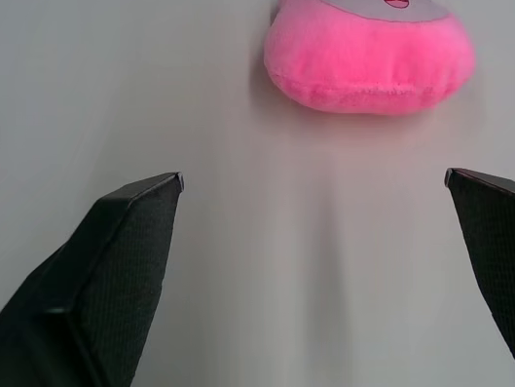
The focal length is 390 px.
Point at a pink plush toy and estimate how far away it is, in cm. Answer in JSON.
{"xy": [366, 46], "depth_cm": 15.9}
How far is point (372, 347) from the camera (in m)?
0.16
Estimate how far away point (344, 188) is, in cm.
19.0
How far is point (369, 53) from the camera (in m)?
0.16
